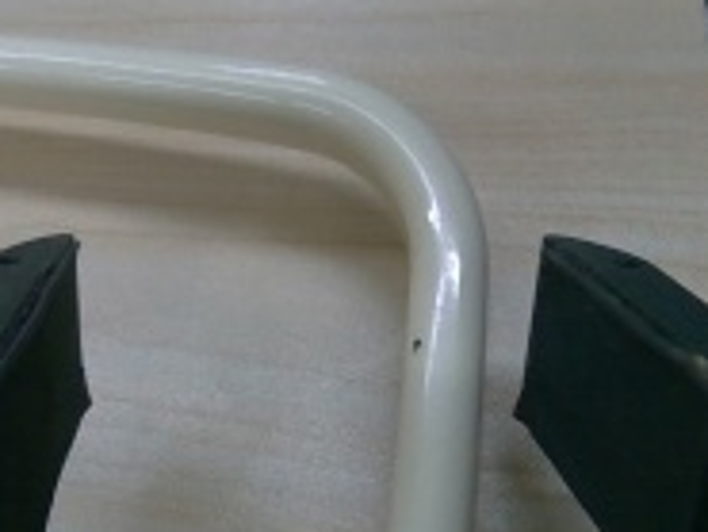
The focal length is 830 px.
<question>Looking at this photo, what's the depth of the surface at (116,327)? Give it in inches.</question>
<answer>5.2 inches.</answer>
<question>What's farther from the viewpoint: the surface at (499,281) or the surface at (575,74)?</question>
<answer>The surface at (575,74).</answer>
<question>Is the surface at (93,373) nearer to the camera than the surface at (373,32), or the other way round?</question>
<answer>The surface at (93,373).</answer>
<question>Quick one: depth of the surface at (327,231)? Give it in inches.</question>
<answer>5.4 inches.</answer>
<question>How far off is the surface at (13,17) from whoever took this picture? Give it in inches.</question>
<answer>6.2 inches.</answer>
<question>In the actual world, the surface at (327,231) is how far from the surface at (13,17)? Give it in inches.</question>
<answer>3.1 inches.</answer>
